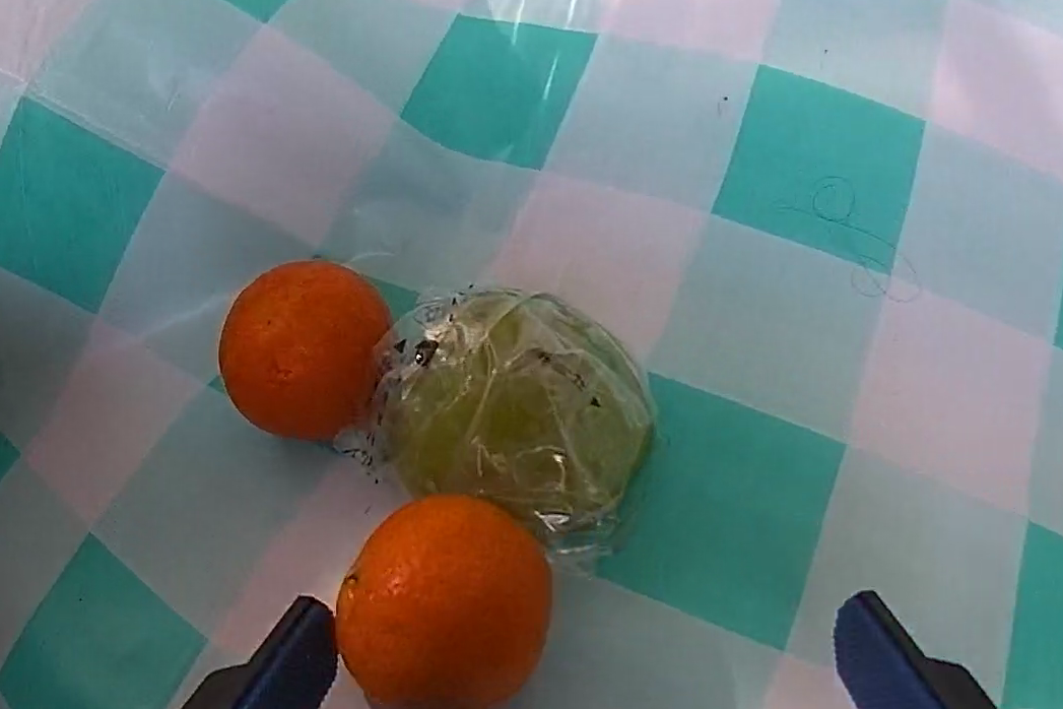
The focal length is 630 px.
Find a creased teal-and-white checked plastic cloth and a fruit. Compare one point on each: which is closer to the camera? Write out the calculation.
Creased teal-and-white checked plastic cloth: at (999, 263), depth ≈ 15.6 cm
Fruit: at (515, 400), depth ≈ 12.0 cm
Comparison: 12.0 < 15.6
Closer to the camera: fruit
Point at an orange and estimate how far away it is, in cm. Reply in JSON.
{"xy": [447, 593], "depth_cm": 9.7}
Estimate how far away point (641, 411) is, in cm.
13.7
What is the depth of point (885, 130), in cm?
16.5
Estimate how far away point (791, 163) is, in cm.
17.4
